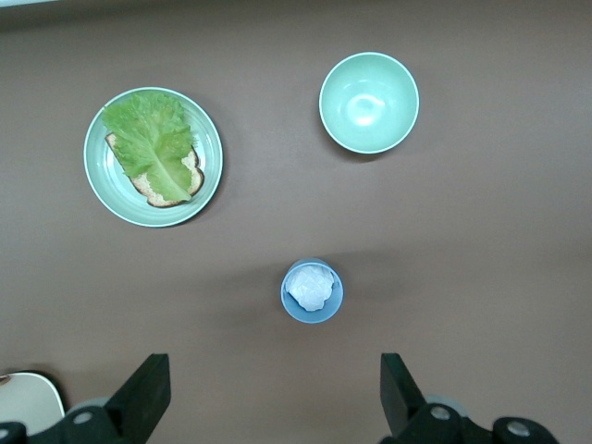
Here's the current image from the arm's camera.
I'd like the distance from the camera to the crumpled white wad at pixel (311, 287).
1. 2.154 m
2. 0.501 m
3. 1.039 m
2

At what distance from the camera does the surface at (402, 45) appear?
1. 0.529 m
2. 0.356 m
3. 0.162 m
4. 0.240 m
1

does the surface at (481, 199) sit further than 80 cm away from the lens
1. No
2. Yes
1

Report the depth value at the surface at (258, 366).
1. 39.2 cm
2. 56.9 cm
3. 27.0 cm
2

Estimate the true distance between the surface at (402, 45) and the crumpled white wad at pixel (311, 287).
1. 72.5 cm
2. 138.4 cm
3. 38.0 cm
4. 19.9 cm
3

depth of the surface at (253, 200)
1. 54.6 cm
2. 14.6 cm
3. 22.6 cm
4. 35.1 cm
1

